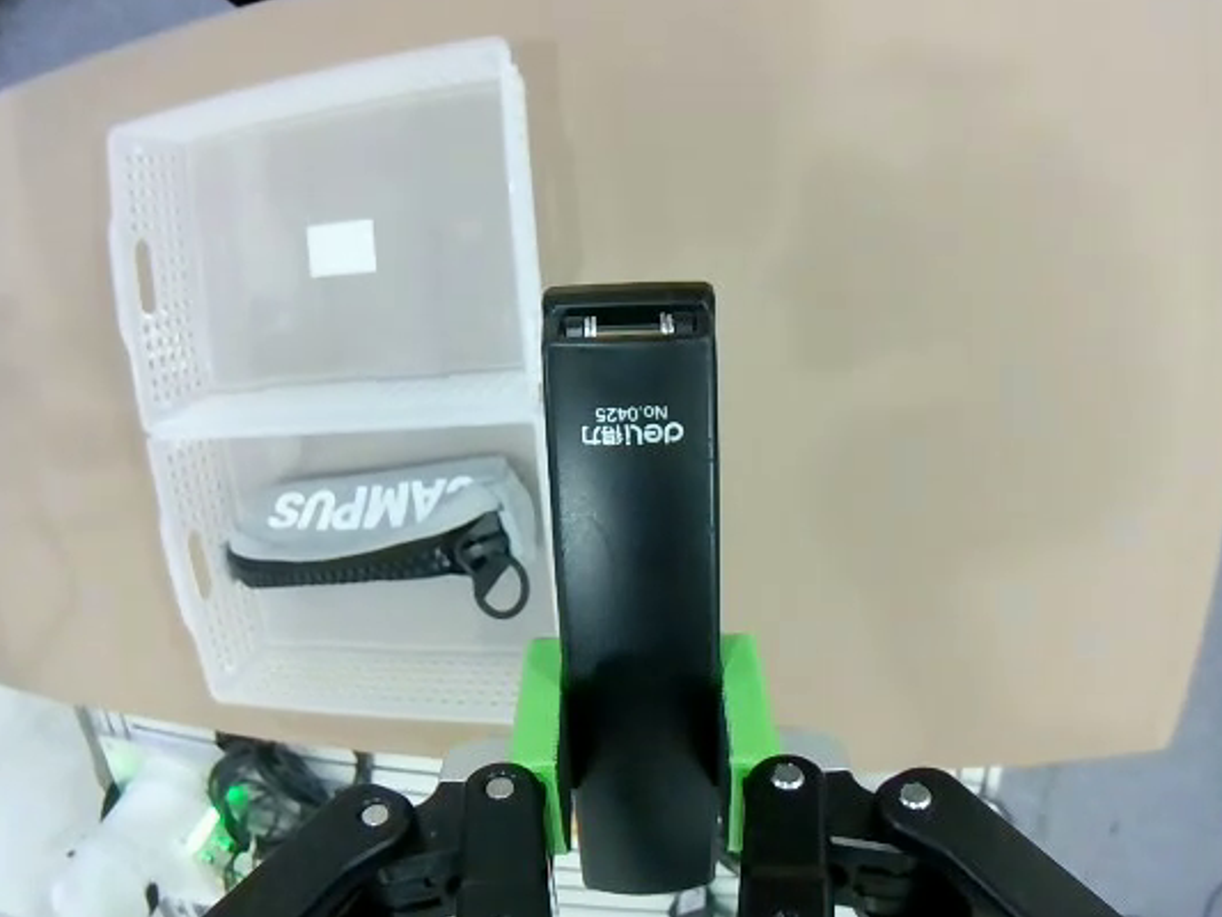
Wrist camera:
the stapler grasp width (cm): 2.4
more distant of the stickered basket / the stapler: stickered basket
